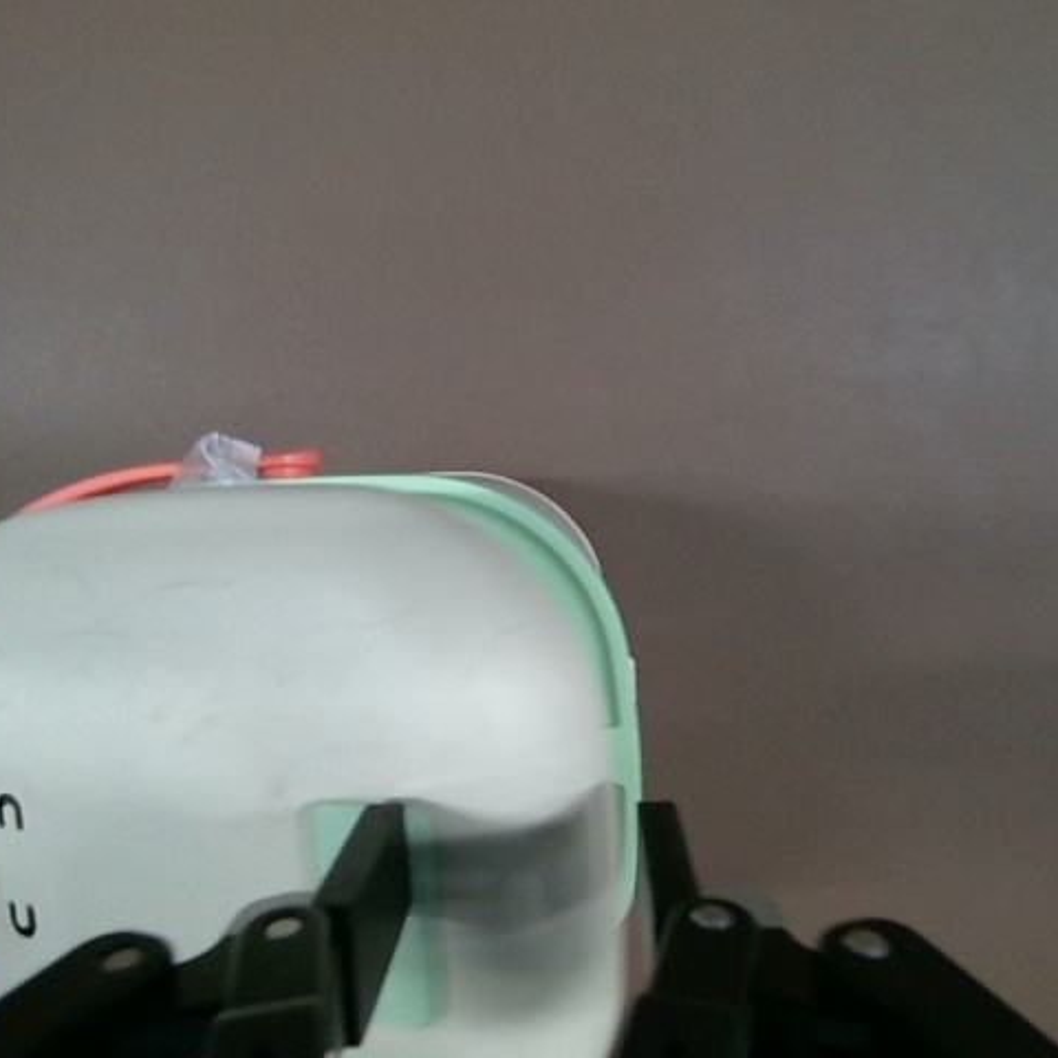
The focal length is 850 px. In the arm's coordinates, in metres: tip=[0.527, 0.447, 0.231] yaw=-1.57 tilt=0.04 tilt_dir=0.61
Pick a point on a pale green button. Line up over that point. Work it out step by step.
Pale green button: at (419, 953)
Where the gripper would land: (527, 822)
Gap right in the picture ≈ -0.019 m
Gap up in the picture ≈ -0.021 m
Picture right, in the arm's axes = (cos(yaw), sin(yaw)) = (cos(-1.57), sin(-1.57)) = (0.001, -1.000)
Picture up, in the arm's axes = (-sin(yaw), cos(yaw)) = (1.000, 0.001)
Move = gap right * picture right + gap up * picture up = -0.019 * (0.001, -1.000) + (-0.021) * (1.000, 0.001) = (-0.021, 0.019) m
Goal = tip + move = (0.527, 0.447) + (-0.021, 0.019) = (0.506, 0.466) m
Distance to move = sqrt((-0.021)^2 + 0.019^2) = 0.028 m
Already lined up (within 0.02 m)? 0.028 >= 0.02, so no
